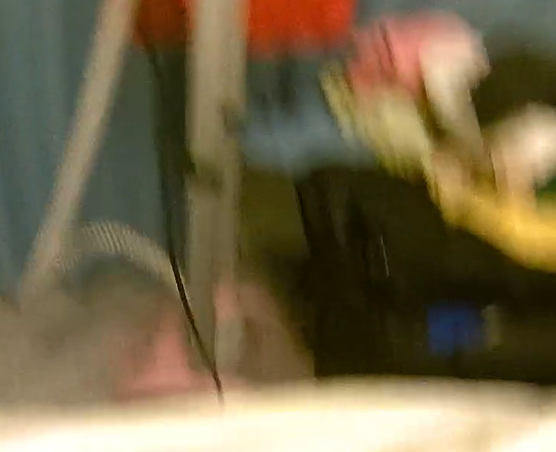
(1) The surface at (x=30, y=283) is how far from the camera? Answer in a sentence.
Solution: From the viewpoint of this photo, the surface at (x=30, y=283) is 1.073 metres away.
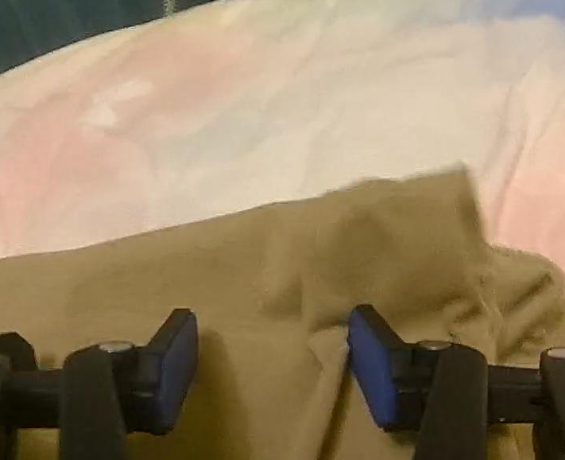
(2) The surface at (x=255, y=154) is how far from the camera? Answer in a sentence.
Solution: From the viewpoint of this photo, the surface at (x=255, y=154) is 0.315 metres away.
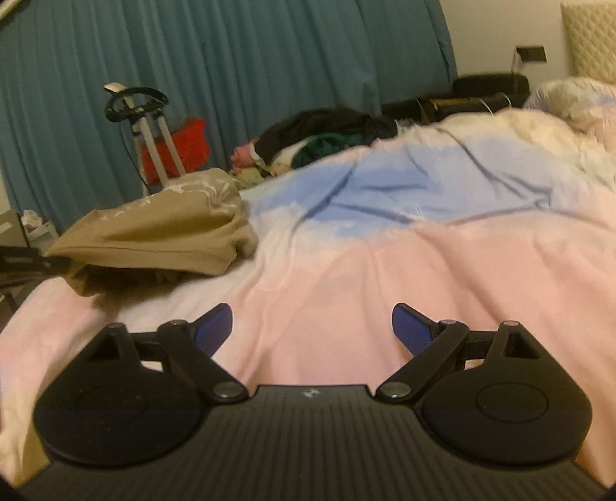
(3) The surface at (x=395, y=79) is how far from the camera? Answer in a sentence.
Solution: From the viewpoint of this photo, the surface at (x=395, y=79) is 1.446 metres away.
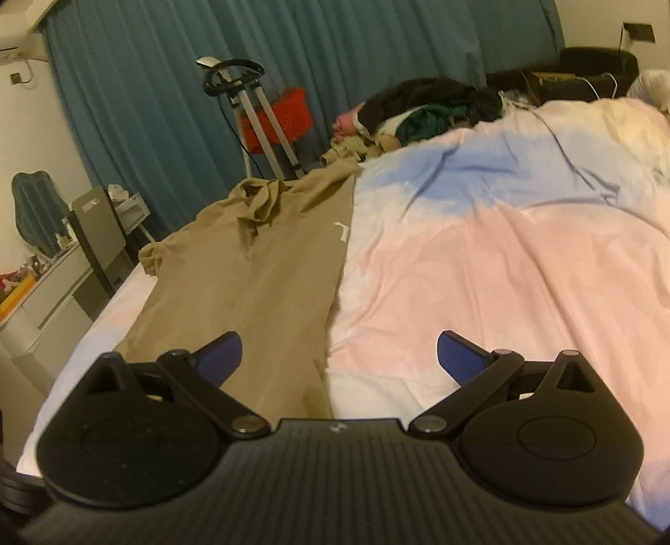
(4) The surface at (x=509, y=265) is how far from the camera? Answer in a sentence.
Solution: From the viewpoint of this photo, the surface at (x=509, y=265) is 0.266 metres away.
